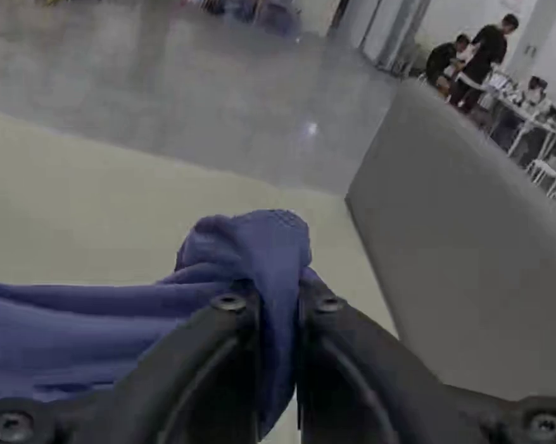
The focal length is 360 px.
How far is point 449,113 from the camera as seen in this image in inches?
33.11

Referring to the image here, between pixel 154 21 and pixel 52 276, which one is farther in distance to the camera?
pixel 154 21

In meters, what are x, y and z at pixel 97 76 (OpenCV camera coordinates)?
(-1.446, -1.079, 2.449)

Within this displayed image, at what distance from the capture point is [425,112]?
91.2 centimetres

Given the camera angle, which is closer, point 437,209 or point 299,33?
point 437,209

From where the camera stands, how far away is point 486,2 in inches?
229.68

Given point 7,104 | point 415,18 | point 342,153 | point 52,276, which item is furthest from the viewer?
point 415,18

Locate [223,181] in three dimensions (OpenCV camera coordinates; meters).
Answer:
(-0.182, -0.133, 1.185)

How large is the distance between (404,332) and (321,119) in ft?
9.076

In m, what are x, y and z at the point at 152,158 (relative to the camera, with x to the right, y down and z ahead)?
(-0.417, -0.199, 1.140)

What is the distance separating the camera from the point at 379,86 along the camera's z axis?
5.053 m

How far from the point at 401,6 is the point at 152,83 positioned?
4726 mm

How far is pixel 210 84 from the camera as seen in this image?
3067mm

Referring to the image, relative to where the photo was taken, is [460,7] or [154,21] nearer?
[154,21]

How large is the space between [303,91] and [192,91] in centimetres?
140.0

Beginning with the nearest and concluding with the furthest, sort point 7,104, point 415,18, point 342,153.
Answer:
point 7,104, point 342,153, point 415,18

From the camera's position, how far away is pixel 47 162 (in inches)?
36.73

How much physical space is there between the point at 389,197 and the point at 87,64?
2.699 metres

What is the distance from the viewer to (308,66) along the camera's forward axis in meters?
4.597

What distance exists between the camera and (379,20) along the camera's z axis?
578.7 cm

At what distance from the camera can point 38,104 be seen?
1.906m

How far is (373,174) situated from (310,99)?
2.756 metres

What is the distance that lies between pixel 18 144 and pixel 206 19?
4.804 metres
